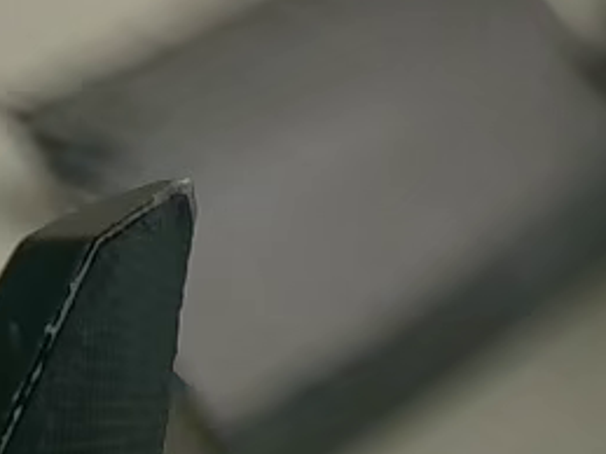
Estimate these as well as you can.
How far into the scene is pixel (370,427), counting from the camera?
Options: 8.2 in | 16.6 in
8.2 in
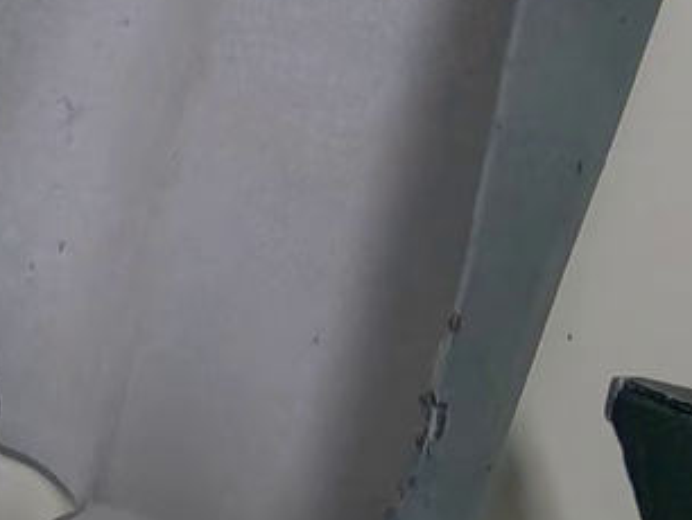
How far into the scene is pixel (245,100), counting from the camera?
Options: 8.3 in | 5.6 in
5.6 in
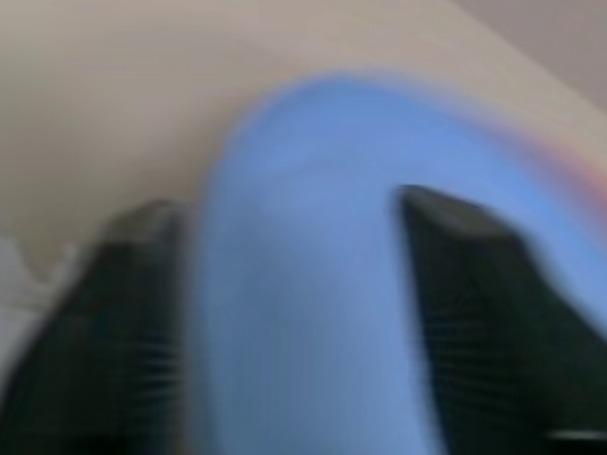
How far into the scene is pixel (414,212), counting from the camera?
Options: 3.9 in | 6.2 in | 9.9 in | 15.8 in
3.9 in
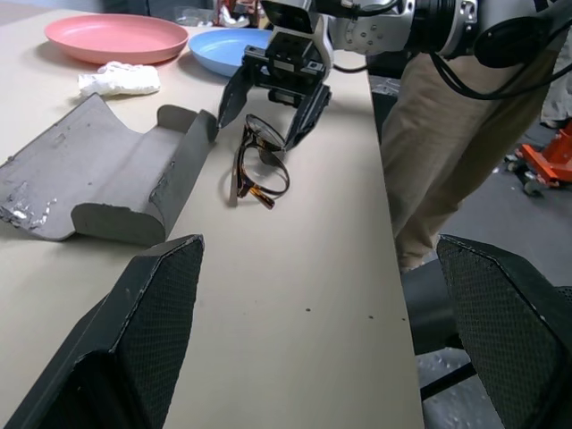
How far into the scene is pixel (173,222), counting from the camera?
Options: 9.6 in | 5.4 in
9.6 in
